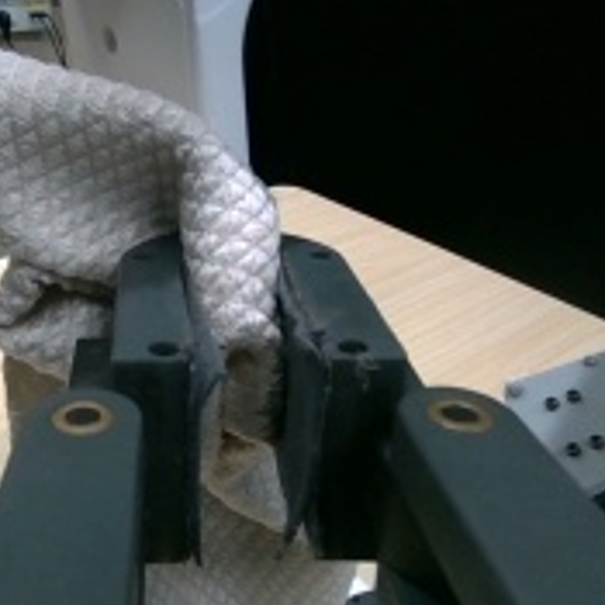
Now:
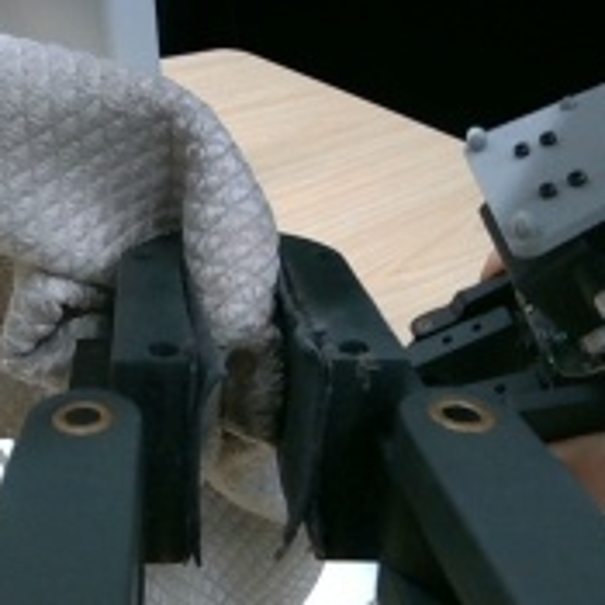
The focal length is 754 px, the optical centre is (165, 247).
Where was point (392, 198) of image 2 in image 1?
[447, 348]
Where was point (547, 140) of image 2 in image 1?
[573, 396]
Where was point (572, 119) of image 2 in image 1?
[593, 378]
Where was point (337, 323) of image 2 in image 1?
on the gripper
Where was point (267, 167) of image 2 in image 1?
hidden
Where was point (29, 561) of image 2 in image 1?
on the gripper
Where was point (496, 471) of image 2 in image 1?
on the gripper
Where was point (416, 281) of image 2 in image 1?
hidden
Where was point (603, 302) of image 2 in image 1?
out of view
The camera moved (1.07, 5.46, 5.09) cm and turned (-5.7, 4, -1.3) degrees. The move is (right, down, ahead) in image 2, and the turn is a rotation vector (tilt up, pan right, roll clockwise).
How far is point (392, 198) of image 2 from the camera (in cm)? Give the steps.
In image 1: (447, 348)
Lens distortion: small
With the camera's turn undone = (447, 348) rotated by (5.7, -4, 1.3) degrees = (385, 277)
Parallax in y = 277 - 198 = 79 px
Pixels from centre = 277 - 247 = 30 px
Depth = (focal length * move down - pixels from centre * move ahead) / parallax = (754 * 5.46 - 30 * 5.09) / 79 = (4116.84 - 152.7) / 79 = 3964.14 / 79 = 50.2 cm
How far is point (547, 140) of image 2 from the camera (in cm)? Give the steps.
In image 1: (573, 396)
Lens distortion: small
With the camera's turn undone = (573, 396) rotated by (5.7, -4, 1.3) degrees = (500, 324)
Parallax in y = 324 - 140 = 184 px
Pixels from centre = 324 - 247 = 77 px
Depth = (focal length * move down - pixels from centre * move ahead) / parallax = (754 * 5.46 - 77 * 5.09) / 184 = (4116.84 - 391.93) / 184 = 3724.91 / 184 = 20.2 cm
